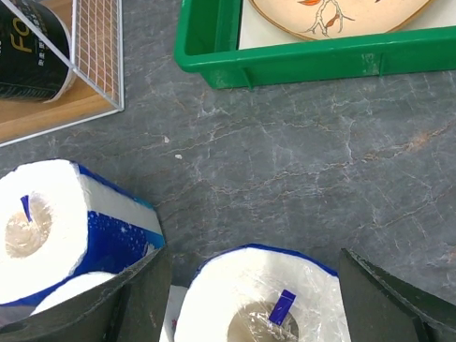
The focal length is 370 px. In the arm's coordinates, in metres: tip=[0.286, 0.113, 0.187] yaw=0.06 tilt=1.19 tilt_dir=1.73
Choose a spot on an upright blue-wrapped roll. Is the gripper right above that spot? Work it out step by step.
Upright blue-wrapped roll: pixel (260, 336)
Where the gripper would land: (281, 276)
Offset right in the image ≈ -0.013 m
Offset up in the image ≈ -0.032 m
Image right, in the arm's axes = (cos(yaw), sin(yaw)) = (cos(0.06), sin(0.06)) = (0.998, 0.060)
Image up, in the arm's axes = (-sin(yaw), cos(yaw)) = (-0.060, 0.998)
Move = offset right × image right + offset up × image up = -0.013 × (0.998, 0.060) + (-0.032) × (-0.060, 0.998) = (-0.011, -0.033) m
Goal = tip + move = (0.286, 0.113) + (-0.011, -0.033) = (0.275, 0.080) m
Length of the move = √((-0.011)² + (-0.033)²) = 0.035 m
Lined up (within 0.02 m)? 0.035 ≥ 0.02, so no
